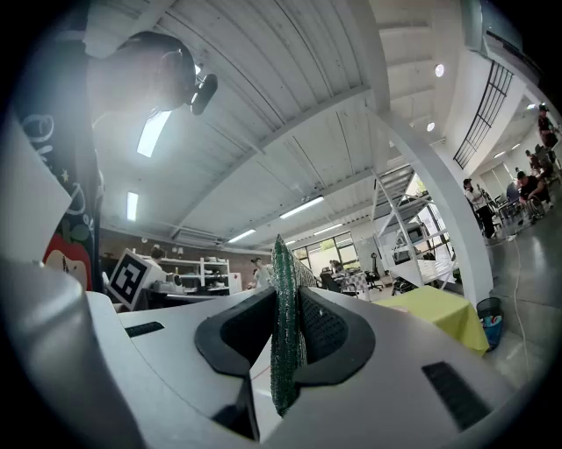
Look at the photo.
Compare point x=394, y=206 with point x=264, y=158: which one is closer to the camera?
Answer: point x=394, y=206
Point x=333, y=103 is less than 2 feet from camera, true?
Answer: no
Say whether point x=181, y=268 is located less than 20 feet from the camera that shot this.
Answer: yes
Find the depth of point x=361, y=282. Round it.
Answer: 8 feet
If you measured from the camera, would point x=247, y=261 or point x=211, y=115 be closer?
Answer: point x=211, y=115
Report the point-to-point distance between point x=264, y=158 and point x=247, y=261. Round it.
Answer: 15 feet
